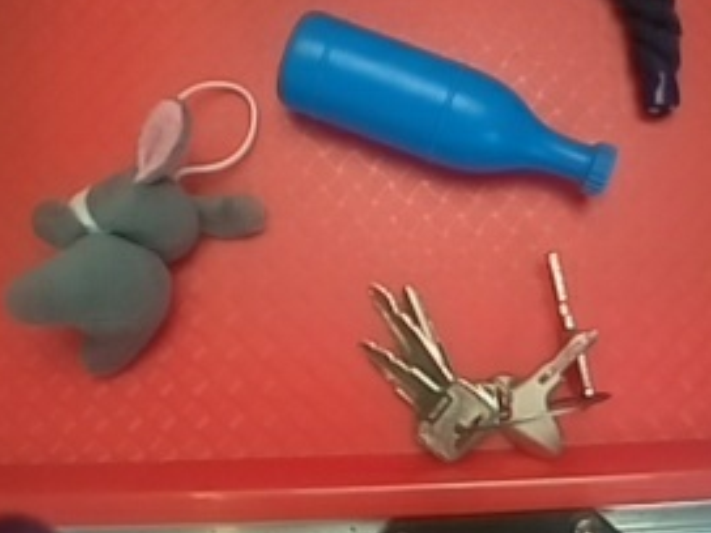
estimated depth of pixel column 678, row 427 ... 282 mm
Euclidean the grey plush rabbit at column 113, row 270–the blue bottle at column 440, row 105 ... 116 mm
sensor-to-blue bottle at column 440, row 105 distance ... 271 mm
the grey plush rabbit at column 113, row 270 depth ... 279 mm
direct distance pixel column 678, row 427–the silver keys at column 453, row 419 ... 77 mm
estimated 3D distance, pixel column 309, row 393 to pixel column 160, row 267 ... 64 mm
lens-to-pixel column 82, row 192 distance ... 296 mm
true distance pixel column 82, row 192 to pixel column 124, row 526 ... 113 mm
